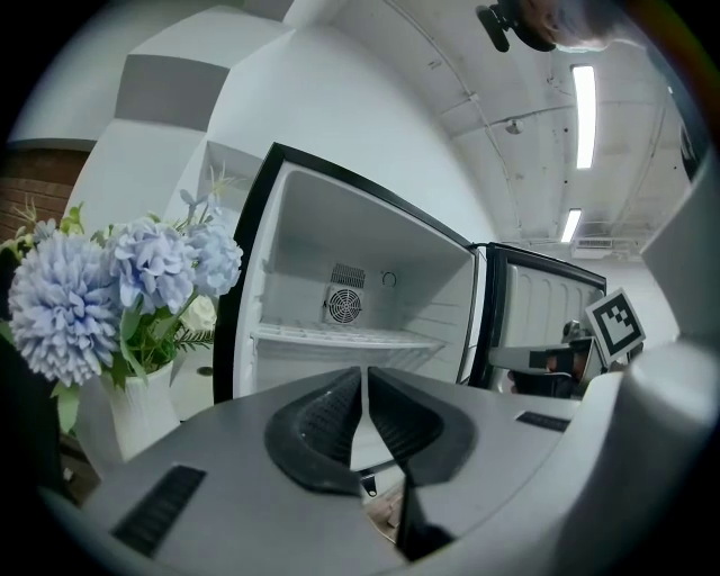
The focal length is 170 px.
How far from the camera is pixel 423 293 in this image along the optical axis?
0.404m

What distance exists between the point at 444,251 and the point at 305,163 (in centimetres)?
26.6

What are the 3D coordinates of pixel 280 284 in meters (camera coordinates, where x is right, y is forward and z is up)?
(-0.164, 0.326, 0.005)

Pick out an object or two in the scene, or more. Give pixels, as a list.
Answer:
- pale ledge (336, 336)

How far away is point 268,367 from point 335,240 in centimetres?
29.6

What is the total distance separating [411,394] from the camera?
0.232ft

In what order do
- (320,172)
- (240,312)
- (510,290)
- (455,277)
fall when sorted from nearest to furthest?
(240,312) → (320,172) → (510,290) → (455,277)

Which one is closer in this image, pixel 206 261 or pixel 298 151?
pixel 206 261

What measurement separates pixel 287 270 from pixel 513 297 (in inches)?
17.55

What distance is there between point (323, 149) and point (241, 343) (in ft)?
2.129

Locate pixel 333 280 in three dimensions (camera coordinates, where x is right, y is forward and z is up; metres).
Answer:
(-0.063, 0.380, 0.013)

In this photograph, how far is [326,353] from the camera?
372 millimetres

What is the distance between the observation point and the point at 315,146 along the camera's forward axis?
48.1cm

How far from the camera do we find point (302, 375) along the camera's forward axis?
34.2cm

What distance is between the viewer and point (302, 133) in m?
0.451

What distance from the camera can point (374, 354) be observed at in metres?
0.433

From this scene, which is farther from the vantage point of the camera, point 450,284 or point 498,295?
point 450,284

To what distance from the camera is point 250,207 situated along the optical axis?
13.7 centimetres
